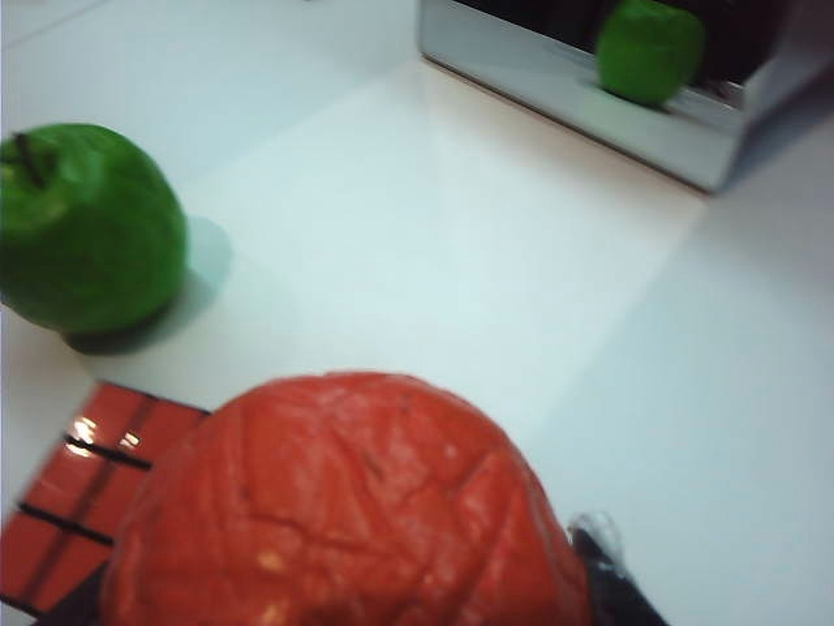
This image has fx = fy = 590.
how far left or right do the fingers have to go to be in line with the short dark stem at 21,140
[centimeters]
Answer:
left by 14.0 cm
How far should the end effector advance along its axis to be level with the short dark stem at 21,140? [centimeters]
Answer:
around 15.0 cm
In the eye-in-hand camera, how far vertically is the short dark stem at 21,140 from the gripper's approach line? [centimeters]
Answer:
up by 2.2 cm
